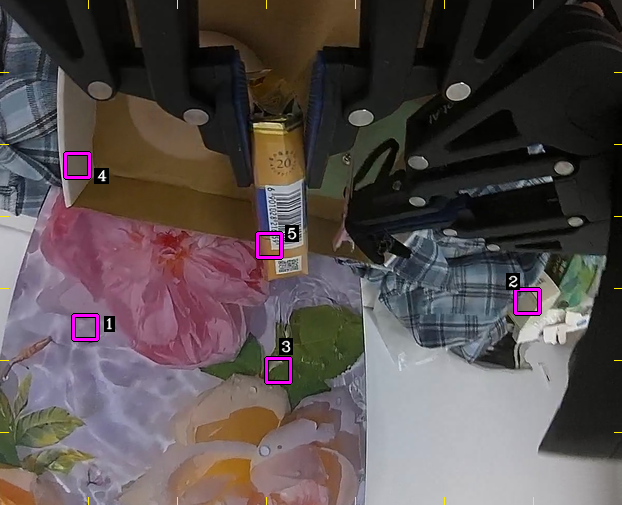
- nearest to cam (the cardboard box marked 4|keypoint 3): the cardboard box marked 4
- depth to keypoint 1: 0.158 m
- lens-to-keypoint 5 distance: 0.135 m
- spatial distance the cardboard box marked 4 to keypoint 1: 0.101 m
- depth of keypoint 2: 0.350 m
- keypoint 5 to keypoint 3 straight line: 0.137 m
